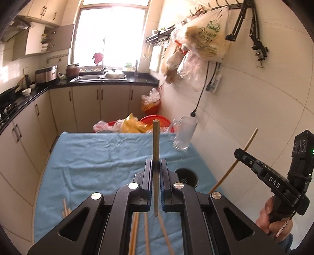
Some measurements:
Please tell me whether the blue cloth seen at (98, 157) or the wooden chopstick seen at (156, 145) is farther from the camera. the blue cloth
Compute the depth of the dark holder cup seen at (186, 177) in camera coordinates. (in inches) 14.1 in
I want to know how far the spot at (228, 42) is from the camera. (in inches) 15.7 in
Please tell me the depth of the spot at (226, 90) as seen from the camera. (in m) 0.514 m
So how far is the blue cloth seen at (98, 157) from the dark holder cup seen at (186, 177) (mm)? 347 mm
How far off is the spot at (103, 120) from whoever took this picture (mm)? 1486 mm
